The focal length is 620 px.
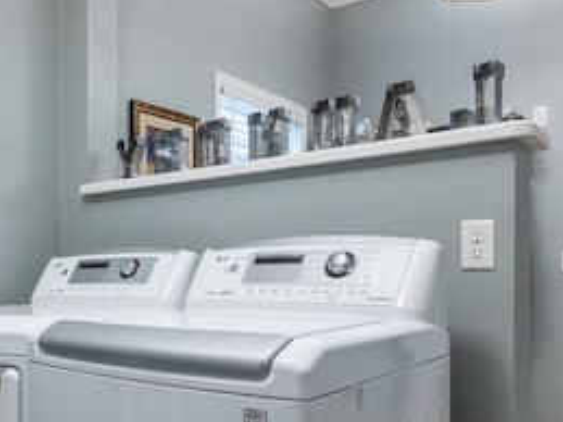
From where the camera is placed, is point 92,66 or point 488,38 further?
point 488,38

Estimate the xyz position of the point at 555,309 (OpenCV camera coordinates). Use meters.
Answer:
(1.43, 0.56, 3.70)

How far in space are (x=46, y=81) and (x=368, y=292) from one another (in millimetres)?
1652

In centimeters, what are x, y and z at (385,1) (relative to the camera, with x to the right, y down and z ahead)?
(63, -135, 450)

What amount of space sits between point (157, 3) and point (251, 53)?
0.85 metres

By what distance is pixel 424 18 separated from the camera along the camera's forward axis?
433 cm

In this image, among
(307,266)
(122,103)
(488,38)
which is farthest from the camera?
(488,38)

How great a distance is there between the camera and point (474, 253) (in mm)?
1551

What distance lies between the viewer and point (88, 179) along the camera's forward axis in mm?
2317

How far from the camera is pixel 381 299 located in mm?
1329

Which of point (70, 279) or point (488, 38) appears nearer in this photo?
point (70, 279)

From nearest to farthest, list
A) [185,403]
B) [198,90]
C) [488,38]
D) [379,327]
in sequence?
[185,403]
[379,327]
[198,90]
[488,38]

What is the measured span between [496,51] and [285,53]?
3.94 ft

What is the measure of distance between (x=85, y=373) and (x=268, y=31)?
3203mm

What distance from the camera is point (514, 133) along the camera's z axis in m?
1.49

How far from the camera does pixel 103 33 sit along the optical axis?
2.48 m

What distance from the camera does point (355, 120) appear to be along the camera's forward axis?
6.17ft

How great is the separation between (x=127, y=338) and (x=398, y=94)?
41.2 inches

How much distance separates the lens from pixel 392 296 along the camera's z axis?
1328 millimetres

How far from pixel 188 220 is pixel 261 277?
0.57 m

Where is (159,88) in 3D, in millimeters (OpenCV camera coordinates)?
(-593, -578, 2987)

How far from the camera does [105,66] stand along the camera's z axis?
2.48 metres

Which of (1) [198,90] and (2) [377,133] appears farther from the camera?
(1) [198,90]
